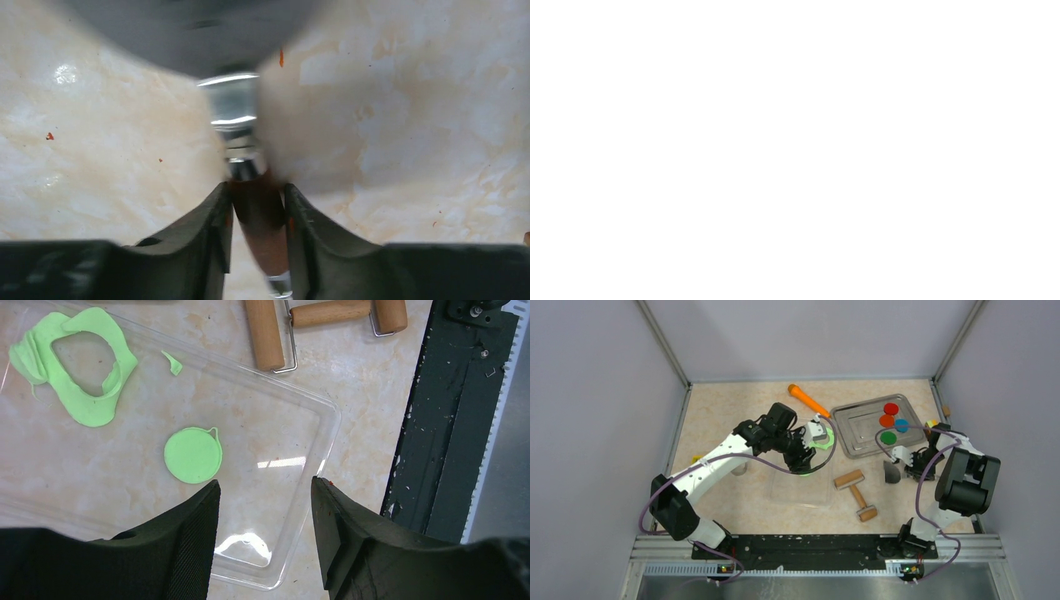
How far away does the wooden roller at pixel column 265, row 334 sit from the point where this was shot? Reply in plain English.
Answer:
About 28.9 cm.
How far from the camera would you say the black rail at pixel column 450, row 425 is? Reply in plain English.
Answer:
About 34.9 cm from the camera.
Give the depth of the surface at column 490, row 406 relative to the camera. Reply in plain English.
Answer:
Close to 35.0 cm.
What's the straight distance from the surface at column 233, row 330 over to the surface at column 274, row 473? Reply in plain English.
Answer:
I'd say 17.5 cm.
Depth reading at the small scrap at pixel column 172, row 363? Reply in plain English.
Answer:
Depth: 30.2 cm.
